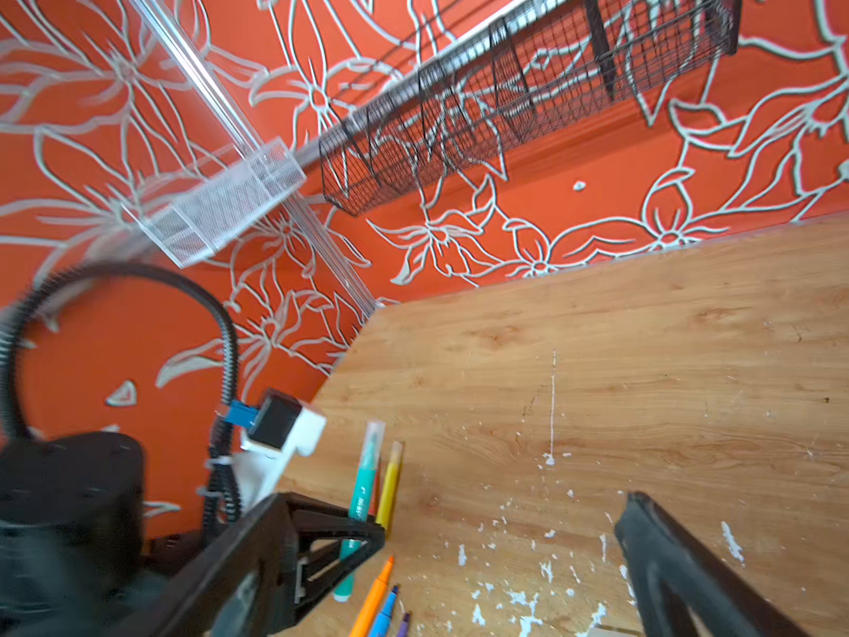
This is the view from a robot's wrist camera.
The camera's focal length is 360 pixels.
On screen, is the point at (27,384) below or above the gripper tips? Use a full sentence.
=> The point at (27,384) appears above the gripper tips in the picture.
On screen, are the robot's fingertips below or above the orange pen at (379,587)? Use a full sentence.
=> In the 2D image, the robot's fingertips are above the orange pen at (379,587).
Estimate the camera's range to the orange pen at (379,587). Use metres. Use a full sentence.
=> The distance between the camera and the orange pen at (379,587) comes out to 0.404 m.
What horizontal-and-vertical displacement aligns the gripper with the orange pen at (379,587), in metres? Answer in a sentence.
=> The gripper is lined up with the orange pen at (379,587) once it moves 0.082 m to the left and 0.358 m down.
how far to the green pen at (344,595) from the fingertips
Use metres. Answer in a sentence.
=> The separation between the fingertips and the green pen at (344,595) measures 0.268 m.
